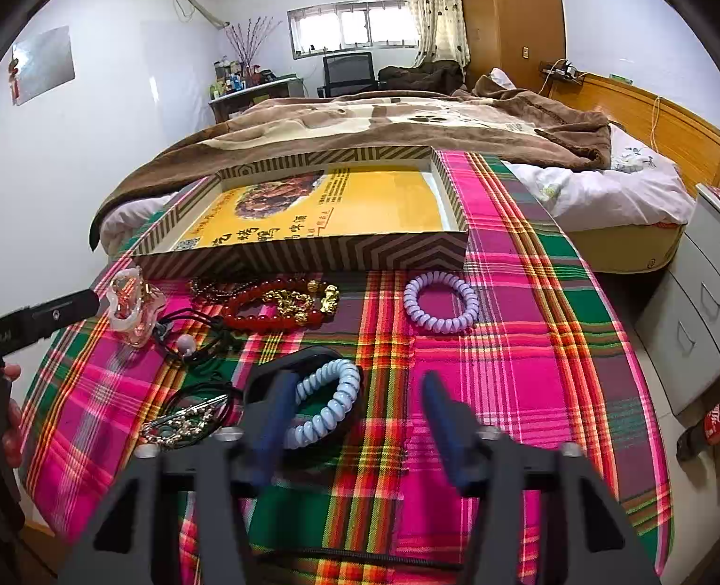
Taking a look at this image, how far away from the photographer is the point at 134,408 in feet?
0.478

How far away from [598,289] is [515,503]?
223mm

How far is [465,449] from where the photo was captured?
69 mm

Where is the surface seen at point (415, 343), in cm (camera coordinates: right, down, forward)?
(3.4, 3.1, 17.2)

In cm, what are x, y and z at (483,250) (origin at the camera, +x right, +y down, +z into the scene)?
(10.6, -3.6, 23.2)

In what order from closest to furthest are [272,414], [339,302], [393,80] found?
[272,414] → [339,302] → [393,80]

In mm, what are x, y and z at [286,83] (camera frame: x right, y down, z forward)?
(-602, -1748, 1892)

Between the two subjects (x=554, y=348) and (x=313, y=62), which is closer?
(x=554, y=348)

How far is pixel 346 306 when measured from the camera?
7.84 inches

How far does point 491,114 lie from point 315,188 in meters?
1.205

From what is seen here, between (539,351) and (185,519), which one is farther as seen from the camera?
(539,351)

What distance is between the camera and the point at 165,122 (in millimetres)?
1378

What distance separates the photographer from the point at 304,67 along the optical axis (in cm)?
200.0

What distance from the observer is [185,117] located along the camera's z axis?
5.150 feet

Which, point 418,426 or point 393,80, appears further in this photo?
point 393,80

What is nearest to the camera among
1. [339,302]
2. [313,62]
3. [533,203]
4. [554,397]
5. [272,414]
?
[272,414]

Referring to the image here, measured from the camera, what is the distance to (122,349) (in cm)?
18.7

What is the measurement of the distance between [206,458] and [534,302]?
21.3 centimetres

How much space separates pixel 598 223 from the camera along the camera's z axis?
49.5cm

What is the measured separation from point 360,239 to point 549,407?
0.537 ft

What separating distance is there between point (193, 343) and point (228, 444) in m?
0.132

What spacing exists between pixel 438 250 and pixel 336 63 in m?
2.638

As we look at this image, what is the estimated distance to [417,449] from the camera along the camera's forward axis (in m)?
0.124
